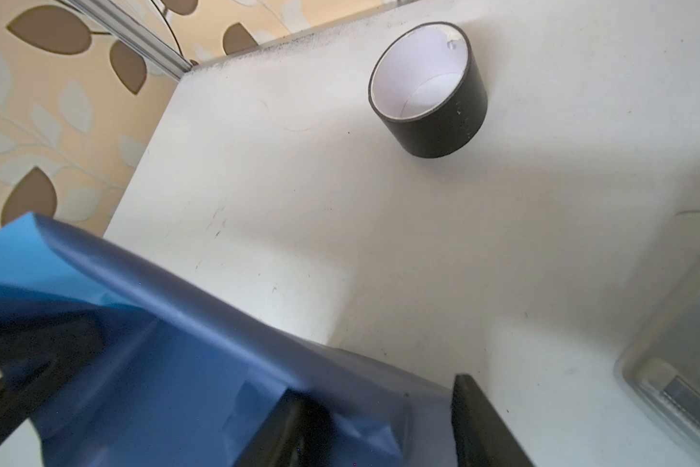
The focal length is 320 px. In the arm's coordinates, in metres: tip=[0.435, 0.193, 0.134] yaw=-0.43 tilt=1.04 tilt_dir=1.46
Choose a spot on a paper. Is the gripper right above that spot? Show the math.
Paper: pixel (9, 268)
Going straight down, the gripper lands at: (379, 393)
Error right in the picture: about -0.103 m
Error up in the picture: about 0.034 m
Picture right, in the arm's axes = (cos(yaw), sin(yaw)) = (cos(-0.43), sin(-0.43)) = (0.909, -0.417)
Picture up, in the arm's axes = (-sin(yaw), cos(yaw)) = (0.417, 0.909)
Move = error right * picture right + error up * picture up = -0.103 * (0.909, -0.417) + 0.034 * (0.417, 0.909) = (-0.079, 0.074) m
Goal = tip + move = (0.435, 0.193) + (-0.079, 0.074) = (0.356, 0.267) m
Distance to move = sqrt((-0.079)^2 + 0.074^2) = 0.108 m
Lined up (within 0.02 m)? 0.108 >= 0.02, so no
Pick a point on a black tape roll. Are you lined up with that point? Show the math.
Black tape roll: pixel (430, 92)
Going straight down, the gripper lands at: (379, 393)
Error right in the picture: about -0.007 m (measured parallel to the ground, though from here the point appears right of the landing spot)
Error up in the picture: about 0.221 m
Picture right, in the arm's axes = (cos(yaw), sin(yaw)) = (cos(-0.43), sin(-0.43)) = (0.909, -0.417)
Picture up, in the arm's axes = (-sin(yaw), cos(yaw)) = (0.417, 0.909)
Move = error right * picture right + error up * picture up = -0.007 * (0.909, -0.417) + 0.221 * (0.417, 0.909) = (0.086, 0.204) m
Goal = tip + move = (0.435, 0.193) + (0.086, 0.204) = (0.521, 0.397) m
Distance to move = sqrt(0.086^2 + 0.204^2) = 0.221 m
Lined up (within 0.02 m)? 0.221 >= 0.02, so no
